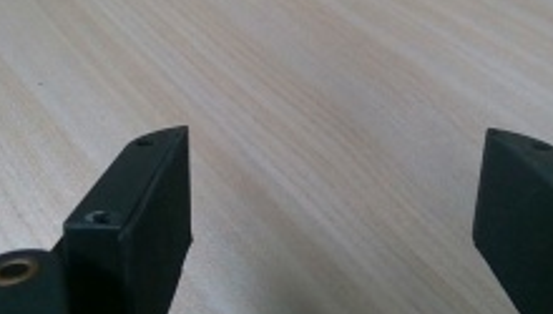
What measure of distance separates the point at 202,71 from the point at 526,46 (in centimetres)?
8.9

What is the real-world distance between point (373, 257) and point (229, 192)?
1.53 inches

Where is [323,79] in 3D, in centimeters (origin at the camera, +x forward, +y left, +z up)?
(14.9, -1.3, 2.1)

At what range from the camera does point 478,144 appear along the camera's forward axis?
0.446 ft

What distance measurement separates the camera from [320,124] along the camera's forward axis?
0.144 metres

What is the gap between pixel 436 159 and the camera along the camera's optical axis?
0.446 ft

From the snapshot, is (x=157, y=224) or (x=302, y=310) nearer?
(x=157, y=224)

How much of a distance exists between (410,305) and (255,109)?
0.064 m

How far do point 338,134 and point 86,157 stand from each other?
0.225ft

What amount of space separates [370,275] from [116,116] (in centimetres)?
8.1

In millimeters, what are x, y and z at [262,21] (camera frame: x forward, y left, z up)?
(160, 4, 40)

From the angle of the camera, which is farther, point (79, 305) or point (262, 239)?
point (262, 239)

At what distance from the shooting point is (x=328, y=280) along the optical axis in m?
0.128

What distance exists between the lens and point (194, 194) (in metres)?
0.141

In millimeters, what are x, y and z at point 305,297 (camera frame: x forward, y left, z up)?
(127, -7, -32)

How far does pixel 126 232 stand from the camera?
6.7 cm

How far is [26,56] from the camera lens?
0.547 feet

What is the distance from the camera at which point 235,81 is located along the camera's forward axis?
153 millimetres

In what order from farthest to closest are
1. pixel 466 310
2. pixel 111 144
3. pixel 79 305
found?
pixel 111 144 → pixel 466 310 → pixel 79 305

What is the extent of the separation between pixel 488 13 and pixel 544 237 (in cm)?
9.2

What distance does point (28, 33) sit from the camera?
17.0 cm

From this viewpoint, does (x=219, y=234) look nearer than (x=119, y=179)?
No

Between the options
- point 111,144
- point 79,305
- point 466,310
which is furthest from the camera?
point 111,144
